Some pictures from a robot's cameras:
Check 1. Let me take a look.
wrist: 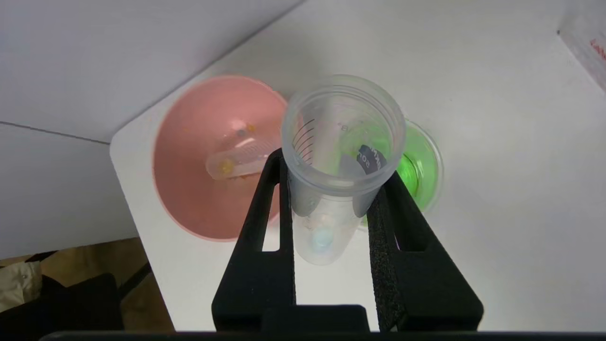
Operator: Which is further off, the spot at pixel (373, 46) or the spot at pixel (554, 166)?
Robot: The spot at pixel (373, 46)
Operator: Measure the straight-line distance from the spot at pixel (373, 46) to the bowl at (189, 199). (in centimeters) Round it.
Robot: 25 centimetres
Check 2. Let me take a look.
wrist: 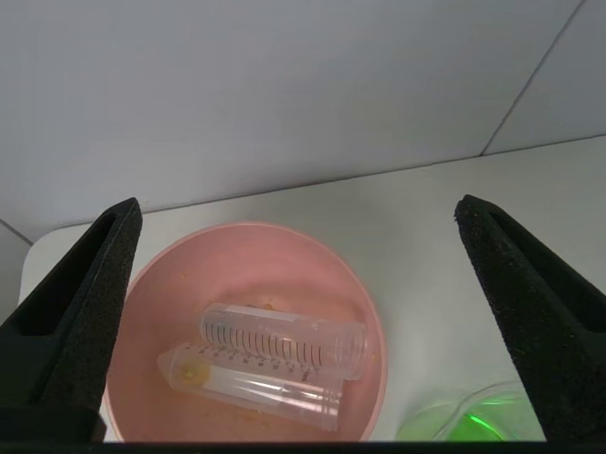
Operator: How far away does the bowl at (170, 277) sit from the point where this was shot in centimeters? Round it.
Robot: 25 centimetres
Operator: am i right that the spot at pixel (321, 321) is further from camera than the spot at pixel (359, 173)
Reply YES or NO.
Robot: NO
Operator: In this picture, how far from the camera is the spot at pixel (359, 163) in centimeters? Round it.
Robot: 34 centimetres
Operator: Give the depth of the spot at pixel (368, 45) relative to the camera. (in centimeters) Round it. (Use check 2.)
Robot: 23 centimetres
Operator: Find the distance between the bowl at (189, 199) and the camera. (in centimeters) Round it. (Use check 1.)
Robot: 31 centimetres
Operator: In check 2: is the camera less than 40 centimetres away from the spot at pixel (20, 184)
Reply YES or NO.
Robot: YES
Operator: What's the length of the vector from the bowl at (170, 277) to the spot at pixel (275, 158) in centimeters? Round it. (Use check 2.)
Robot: 12 centimetres
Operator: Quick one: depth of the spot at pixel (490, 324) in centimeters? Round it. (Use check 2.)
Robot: 30 centimetres
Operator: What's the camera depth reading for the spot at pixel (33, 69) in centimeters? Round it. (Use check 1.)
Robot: 26 centimetres
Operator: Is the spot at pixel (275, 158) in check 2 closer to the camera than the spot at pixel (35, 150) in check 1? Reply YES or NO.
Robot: YES
